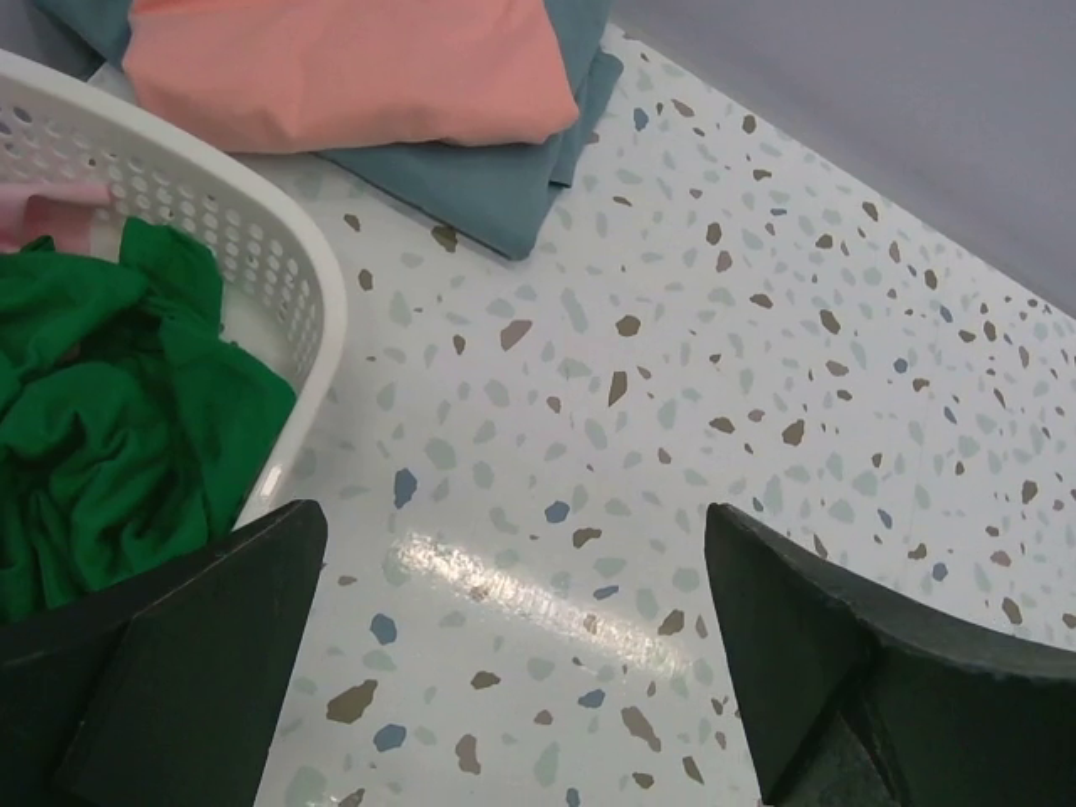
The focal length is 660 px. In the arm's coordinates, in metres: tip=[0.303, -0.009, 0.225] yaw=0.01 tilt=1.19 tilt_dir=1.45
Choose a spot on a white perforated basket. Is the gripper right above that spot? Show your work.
White perforated basket: pixel (64, 133)
Going straight down, the gripper lands at: (396, 579)
Error right in the picture ≈ -0.164 m
Error up in the picture ≈ 0.180 m
Picture right, in the arm's axes = (cos(yaw), sin(yaw)) = (cos(0.01), sin(0.01)) = (1.000, 0.010)
Picture up, in the arm's axes = (-sin(yaw), cos(yaw)) = (-0.010, 1.000)
Move = error right · picture right + error up · picture up = -0.164 · (1.000, 0.010) + 0.180 · (-0.010, 1.000) = (-0.166, 0.178) m
Target = tip + move = (0.303, -0.009) + (-0.166, 0.178) = (0.137, 0.169) m
Distance to move = √((-0.166)² + 0.178²) = 0.243 m
Lined up (within 0.02 m)? 0.243 ≥ 0.02, so no
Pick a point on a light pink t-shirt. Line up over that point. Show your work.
Light pink t-shirt: pixel (271, 76)
Going straight down, the gripper lands at: (396, 579)
Error right in the picture ≈ -0.089 m
Error up in the picture ≈ 0.242 m
Picture right, in the arm's axes = (cos(yaw), sin(yaw)) = (cos(0.01), sin(0.01)) = (1.000, 0.010)
Picture up, in the arm's axes = (-sin(yaw), cos(yaw)) = (-0.010, 1.000)
Move = error right · picture right + error up · picture up = -0.089 · (1.000, 0.010) + 0.242 · (-0.010, 1.000) = (-0.091, 0.241) m
Target = tip + move = (0.303, -0.009) + (-0.091, 0.241) = (0.212, 0.232) m
Distance to move = √((-0.091)² + 0.241²) = 0.258 m
Lined up before moving (within 0.02 m)? 0.258 ≥ 0.02, so no
